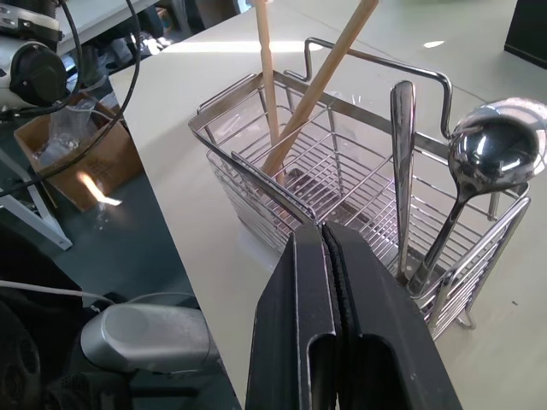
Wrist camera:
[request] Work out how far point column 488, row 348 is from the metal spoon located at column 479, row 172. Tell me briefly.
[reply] About 5.9 inches apart.
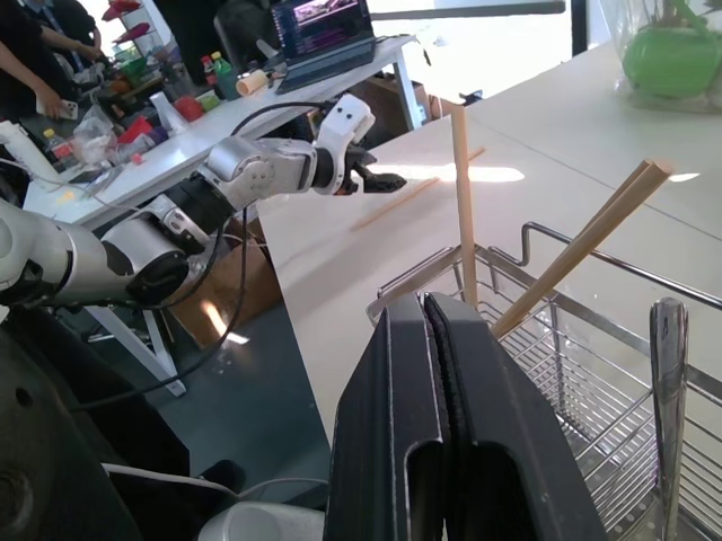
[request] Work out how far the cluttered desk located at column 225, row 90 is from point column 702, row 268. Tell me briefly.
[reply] About 56.0 inches apart.
